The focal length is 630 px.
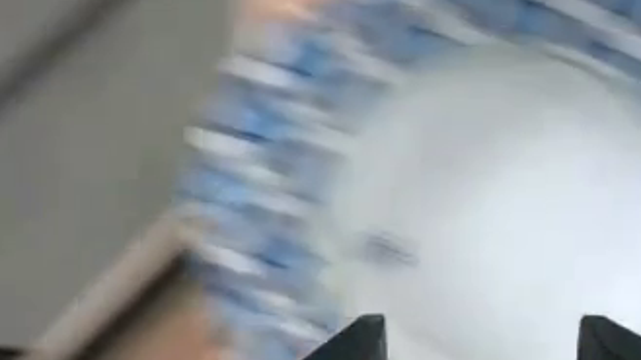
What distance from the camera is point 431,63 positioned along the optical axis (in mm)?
251

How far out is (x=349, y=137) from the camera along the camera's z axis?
10.26 inches

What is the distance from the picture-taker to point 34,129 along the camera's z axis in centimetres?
128.5

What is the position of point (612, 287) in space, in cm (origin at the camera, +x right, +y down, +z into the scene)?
(10.6, 3.9, 21.5)

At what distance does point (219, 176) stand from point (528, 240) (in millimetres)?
125

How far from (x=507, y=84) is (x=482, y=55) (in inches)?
0.60

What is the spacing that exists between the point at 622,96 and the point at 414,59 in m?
0.084

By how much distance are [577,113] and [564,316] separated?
0.268ft

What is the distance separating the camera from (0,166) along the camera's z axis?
4.196ft

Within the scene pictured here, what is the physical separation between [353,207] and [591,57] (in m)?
0.111

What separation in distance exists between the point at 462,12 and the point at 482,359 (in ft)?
0.432

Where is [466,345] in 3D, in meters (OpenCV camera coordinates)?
(0.053, 0.061, 0.223)

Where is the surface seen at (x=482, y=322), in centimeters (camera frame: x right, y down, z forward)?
(6.0, 5.3, 22.5)

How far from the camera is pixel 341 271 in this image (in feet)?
0.831

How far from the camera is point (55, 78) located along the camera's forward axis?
1.315 meters

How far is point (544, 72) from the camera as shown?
243 mm

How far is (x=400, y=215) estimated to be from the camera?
0.252m

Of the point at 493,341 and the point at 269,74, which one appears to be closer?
the point at 493,341

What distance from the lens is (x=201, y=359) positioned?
11.71 inches
